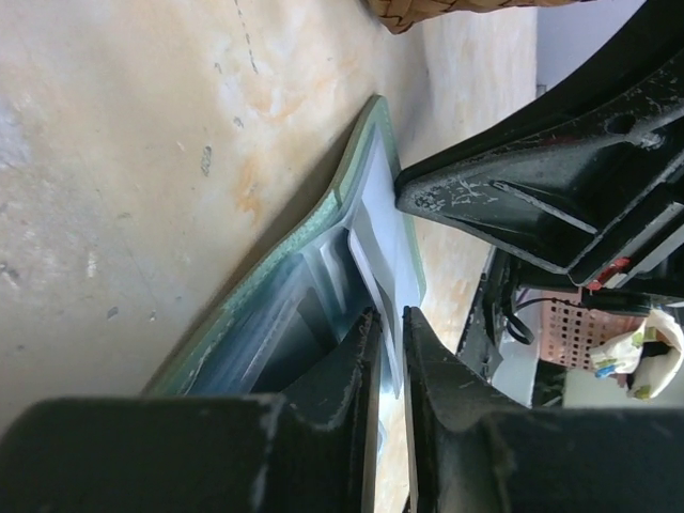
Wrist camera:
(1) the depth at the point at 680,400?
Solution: 0.951 m.
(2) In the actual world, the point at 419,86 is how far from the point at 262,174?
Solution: 0.115 m.
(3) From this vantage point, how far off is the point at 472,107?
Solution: 0.289 m.
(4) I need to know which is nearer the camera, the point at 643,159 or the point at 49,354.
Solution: The point at 49,354.
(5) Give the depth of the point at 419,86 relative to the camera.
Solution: 0.200 m.
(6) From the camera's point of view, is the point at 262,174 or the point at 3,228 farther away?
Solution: The point at 262,174.
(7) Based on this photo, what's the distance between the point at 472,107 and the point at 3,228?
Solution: 0.273 m.
